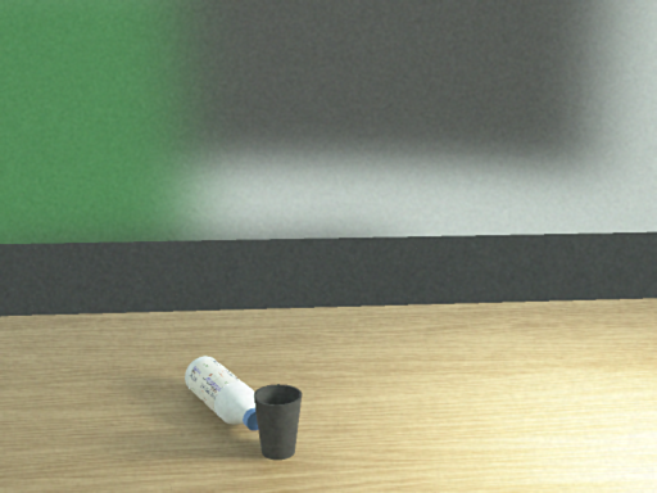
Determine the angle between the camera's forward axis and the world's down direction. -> about 75°
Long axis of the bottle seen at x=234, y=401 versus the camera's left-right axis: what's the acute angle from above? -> about 58°
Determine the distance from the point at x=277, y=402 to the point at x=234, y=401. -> about 7.4 cm
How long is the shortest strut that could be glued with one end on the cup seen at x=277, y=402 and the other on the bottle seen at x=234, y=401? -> about 1.6 cm
